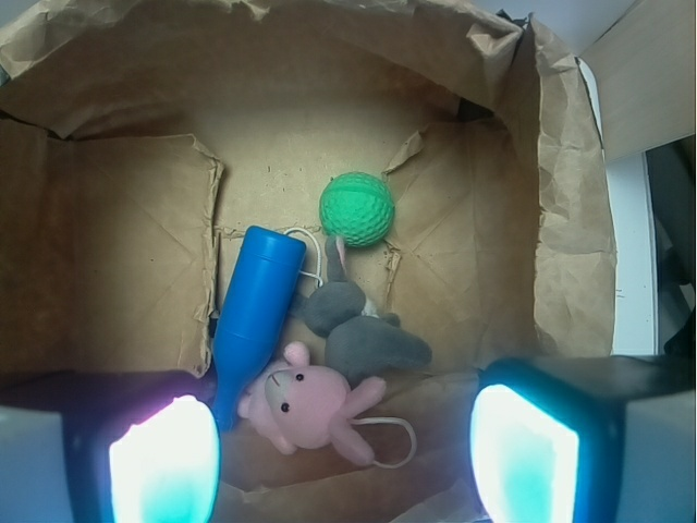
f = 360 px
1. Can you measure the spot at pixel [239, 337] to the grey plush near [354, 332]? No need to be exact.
6 cm
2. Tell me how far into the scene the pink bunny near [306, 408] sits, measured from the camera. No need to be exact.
17 cm
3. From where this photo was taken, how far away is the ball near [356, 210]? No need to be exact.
19 cm
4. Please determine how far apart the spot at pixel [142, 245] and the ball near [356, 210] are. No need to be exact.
13 cm
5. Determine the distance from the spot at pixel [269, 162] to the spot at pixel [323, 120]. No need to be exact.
4 cm
